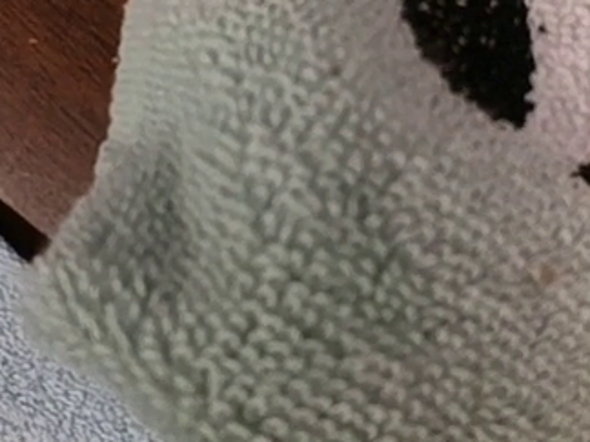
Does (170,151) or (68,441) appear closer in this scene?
(170,151)

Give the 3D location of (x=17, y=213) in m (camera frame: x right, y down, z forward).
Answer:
(-0.049, -0.001, 0.102)

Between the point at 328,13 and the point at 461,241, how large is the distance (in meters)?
0.023

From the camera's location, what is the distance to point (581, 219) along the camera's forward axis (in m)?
0.049

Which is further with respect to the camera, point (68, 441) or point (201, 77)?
point (68, 441)

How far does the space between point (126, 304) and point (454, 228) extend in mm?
26

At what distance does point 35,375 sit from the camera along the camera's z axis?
0.352ft

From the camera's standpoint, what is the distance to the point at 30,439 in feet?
0.364

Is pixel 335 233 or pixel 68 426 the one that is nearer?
pixel 335 233

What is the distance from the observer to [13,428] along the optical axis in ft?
0.365

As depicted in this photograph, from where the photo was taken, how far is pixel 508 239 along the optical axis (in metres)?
0.047

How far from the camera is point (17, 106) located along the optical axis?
0.099 metres

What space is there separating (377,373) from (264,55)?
1.08 inches

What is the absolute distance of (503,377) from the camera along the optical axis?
0.150 ft

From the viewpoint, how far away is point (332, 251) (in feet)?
0.147

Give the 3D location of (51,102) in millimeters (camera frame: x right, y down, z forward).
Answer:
(-41, -20, 98)

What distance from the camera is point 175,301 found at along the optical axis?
1.81 inches

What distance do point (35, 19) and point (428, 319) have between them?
0.281 feet

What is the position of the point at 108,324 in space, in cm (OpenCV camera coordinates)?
(-1.4, 0.8, 4.6)

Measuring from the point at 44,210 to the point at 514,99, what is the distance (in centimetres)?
7.9
